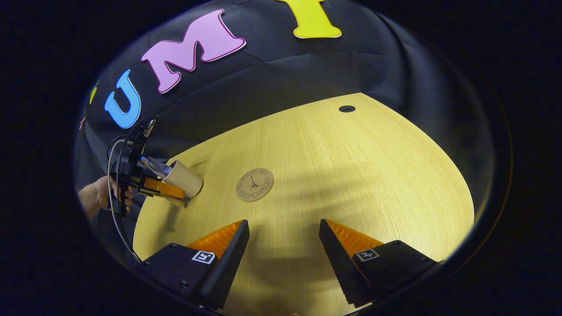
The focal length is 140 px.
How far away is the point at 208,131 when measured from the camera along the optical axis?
554 mm

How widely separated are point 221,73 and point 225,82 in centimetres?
3.9

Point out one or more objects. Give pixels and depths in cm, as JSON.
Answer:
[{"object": "bare table", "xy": [351, 175], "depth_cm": 21.6}]

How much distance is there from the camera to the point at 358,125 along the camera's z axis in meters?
0.30

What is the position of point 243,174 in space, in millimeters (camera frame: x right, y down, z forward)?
(-86, 34, 313)

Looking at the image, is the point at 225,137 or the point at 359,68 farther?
the point at 225,137

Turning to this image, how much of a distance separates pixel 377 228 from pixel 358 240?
0.283 feet

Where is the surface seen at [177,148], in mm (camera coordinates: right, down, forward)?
(-554, -82, 600)

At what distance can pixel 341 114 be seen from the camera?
0.36 meters

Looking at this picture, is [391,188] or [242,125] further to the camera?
[242,125]

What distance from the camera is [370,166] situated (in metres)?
0.21

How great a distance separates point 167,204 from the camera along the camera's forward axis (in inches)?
13.68

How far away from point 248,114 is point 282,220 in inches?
18.06

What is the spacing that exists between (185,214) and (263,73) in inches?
20.65

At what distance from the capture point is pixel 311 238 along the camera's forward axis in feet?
0.54

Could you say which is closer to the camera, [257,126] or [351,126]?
[351,126]

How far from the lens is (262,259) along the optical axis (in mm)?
160

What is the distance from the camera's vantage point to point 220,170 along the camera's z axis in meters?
0.37
